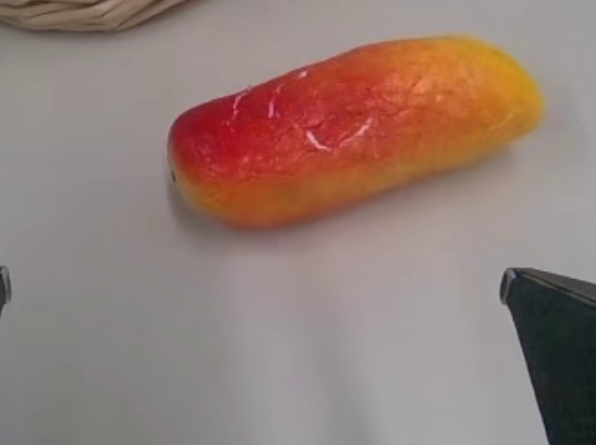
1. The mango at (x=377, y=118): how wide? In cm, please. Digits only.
4.5
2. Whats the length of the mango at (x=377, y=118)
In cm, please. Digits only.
11.1
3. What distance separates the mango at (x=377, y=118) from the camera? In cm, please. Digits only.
21.4
